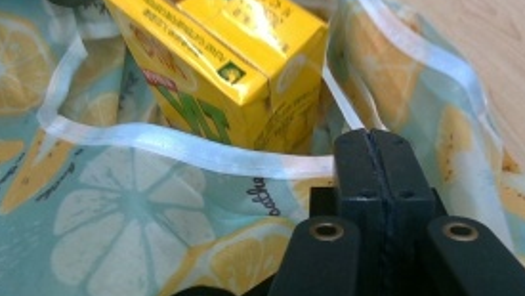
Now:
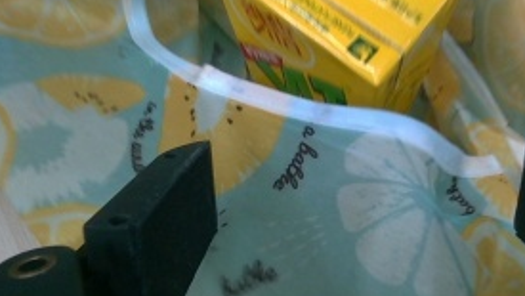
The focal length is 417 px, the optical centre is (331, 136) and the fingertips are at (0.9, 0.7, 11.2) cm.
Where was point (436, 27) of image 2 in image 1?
[307, 58]
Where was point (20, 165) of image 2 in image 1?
out of view
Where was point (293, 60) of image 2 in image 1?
[182, 84]
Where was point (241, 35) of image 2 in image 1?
[140, 61]
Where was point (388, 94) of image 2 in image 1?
[269, 118]
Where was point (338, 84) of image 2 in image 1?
[218, 106]
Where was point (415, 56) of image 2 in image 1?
[288, 83]
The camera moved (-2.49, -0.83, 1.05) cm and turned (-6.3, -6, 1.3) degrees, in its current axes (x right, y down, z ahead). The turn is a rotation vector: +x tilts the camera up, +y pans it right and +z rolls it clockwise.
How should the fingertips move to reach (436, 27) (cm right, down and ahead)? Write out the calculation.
In image 1: (307, 58)
Lens distortion: small
With the camera's turn undone = (307, 58) rotated by (6.3, 6, -1.3) degrees = (348, 9)
Shift in x = 348 - 436 = -88 px
Pixels from centre = 348 - 331 = 17 px
Depth = (focal length * move right - pixels from centre * move ahead) / shift = (417 * (-2.49) - 17 * 1.05) / (-88) = (-1038.33 - 17.85) / (-88) = -1056.18 / (-88) = 12.0 cm
Right of the camera = (x - centre x) * depth / focal length = (436 - 331) * 12.0 / 417 = 3.0 cm
Down from the camera = (y - centre y) * depth / focal length = (27 - 136) * 12.0 / 417 = -3.1 cm
Offset = (right, down, depth) - fingertips = (3.0, -3.1, 12.0) - (0.9, 0.7, 11.2) = (2.1, -3.8, 0.8) cm
Is that point where the fingertips would close? no
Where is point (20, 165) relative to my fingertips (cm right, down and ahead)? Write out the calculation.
In image 1: out of view, so can't triangulate
Depth by eye ≈ 10.6 cm
Right of the camera = (x - centre x) * depth / focal length = (20 - 331) * 10.6 / 417 = -7.9 cm
Down from the camera = (y - centre y) * depth / focal length = (165 - 136) * 10.6 / 417 = 0.7 cm
Offset = (right, down, depth) - fingertips = (-7.9, 0.7, 10.6) - (0.9, 0.7, 11.2) = (-8.8, 0.0, -0.6) cm
Is that point where the fingertips would close? no
